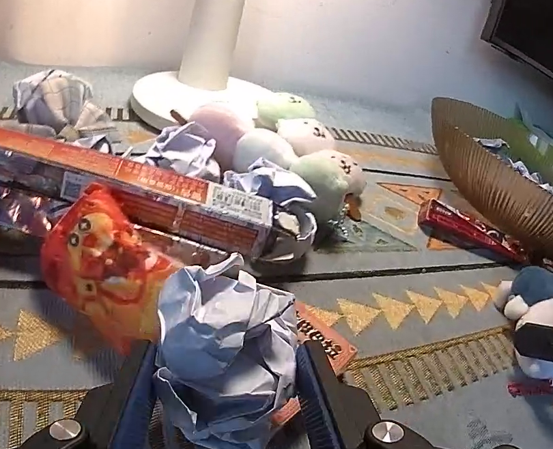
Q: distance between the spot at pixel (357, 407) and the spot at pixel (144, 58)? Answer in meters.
Estimated: 0.442 m.
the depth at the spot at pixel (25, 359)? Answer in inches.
Maybe 5.5 in.
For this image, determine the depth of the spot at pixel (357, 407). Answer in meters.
The depth is 0.086 m.
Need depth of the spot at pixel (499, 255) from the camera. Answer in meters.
The spot at pixel (499, 255) sits about 0.320 m away.
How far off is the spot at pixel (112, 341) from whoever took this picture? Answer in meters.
Roughly 0.147 m.
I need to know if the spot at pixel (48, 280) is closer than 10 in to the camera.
Yes.
